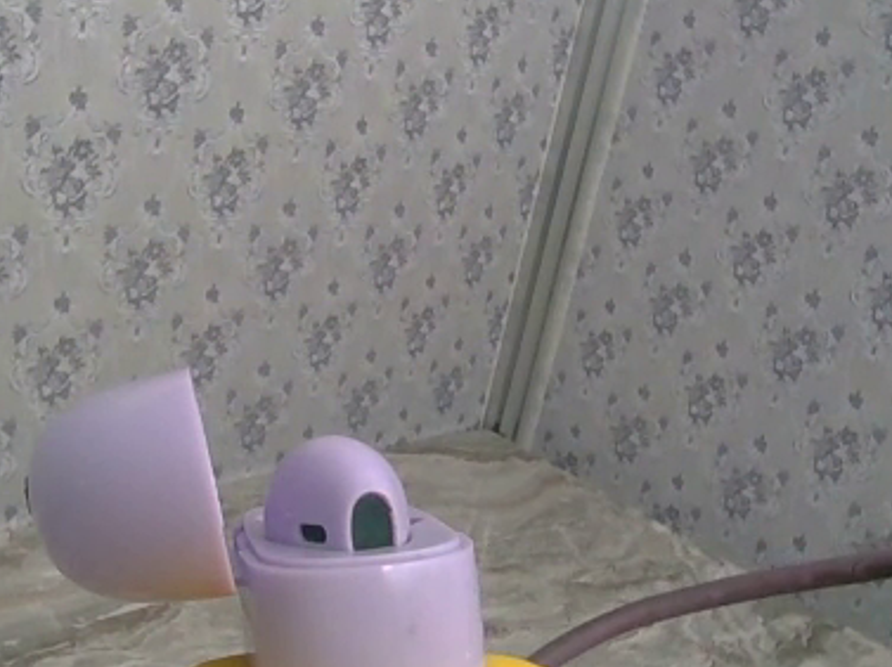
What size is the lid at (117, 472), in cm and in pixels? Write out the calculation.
True size: about 1.8 cm
Edges: (102, 393), (143, 599)
Size in the image = sqrt((143 - 102)^2 + (599 - 393)^2) = 210 px
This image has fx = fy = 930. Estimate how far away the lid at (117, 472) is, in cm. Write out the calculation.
Depth = focal length * true size / size in the image = 930 * 1.8 / 210 = 8.0 cm
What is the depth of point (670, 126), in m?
0.81
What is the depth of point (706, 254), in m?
0.81
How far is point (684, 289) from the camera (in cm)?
82.1
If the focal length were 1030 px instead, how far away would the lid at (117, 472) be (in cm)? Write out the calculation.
Depth = focal length * true size / size in the image = 1030 * 1.8 / 210 = 8.8 cm
